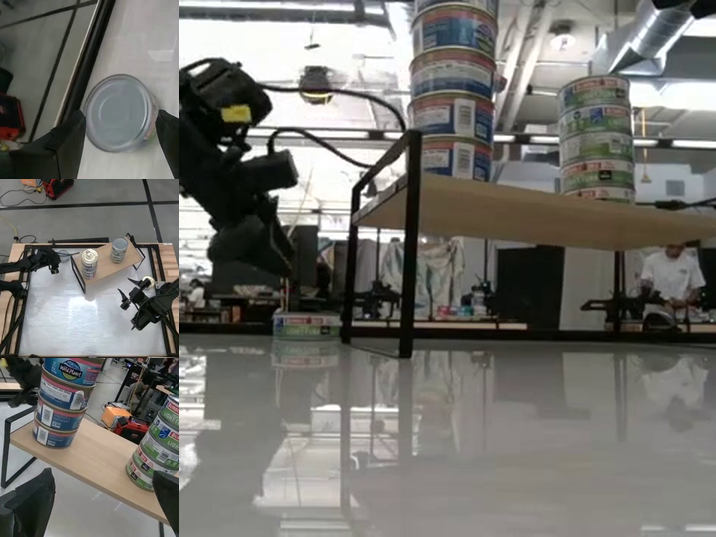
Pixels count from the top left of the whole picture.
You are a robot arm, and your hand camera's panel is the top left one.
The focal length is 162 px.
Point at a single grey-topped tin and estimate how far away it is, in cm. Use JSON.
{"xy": [119, 112], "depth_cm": 17.2}
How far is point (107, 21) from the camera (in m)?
0.269
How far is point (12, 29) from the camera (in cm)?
258.1
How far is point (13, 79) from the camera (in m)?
2.024
